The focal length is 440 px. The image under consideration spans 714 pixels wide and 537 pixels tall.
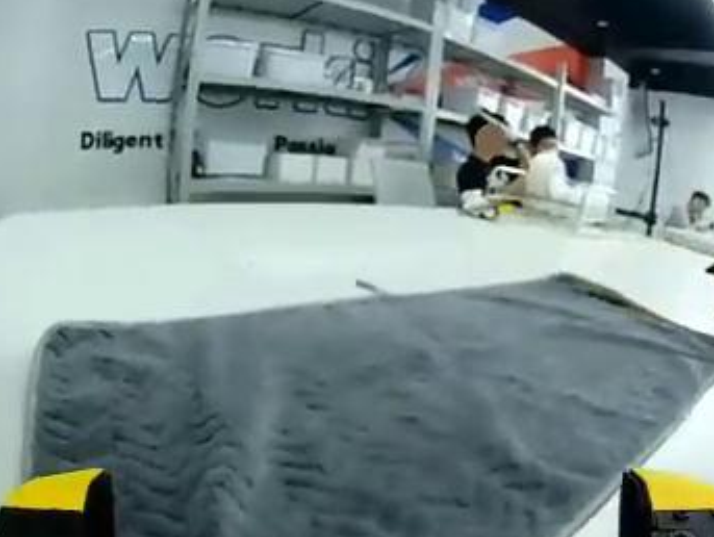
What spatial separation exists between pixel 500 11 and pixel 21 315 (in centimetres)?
468.0

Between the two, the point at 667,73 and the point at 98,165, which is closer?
the point at 98,165

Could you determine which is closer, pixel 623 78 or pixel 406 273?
pixel 406 273

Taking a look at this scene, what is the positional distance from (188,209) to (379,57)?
2.652 meters

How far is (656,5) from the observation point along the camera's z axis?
2877mm

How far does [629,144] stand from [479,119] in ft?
12.430

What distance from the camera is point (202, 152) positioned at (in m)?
2.378

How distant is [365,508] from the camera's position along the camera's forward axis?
193 mm

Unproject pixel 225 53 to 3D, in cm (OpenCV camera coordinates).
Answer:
(-75.5, -124.3, 225.3)

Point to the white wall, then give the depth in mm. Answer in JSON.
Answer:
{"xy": [86, 55], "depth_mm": 2043}

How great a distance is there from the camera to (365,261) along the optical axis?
683 mm

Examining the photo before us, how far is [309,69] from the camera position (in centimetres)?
256.2

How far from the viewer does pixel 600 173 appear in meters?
4.537

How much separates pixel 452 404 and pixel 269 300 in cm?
24.8

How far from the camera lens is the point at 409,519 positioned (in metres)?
0.188

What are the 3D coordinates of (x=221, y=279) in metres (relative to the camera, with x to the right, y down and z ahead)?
(-0.167, 0.013, 0.529)

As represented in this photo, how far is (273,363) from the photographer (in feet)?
1.054
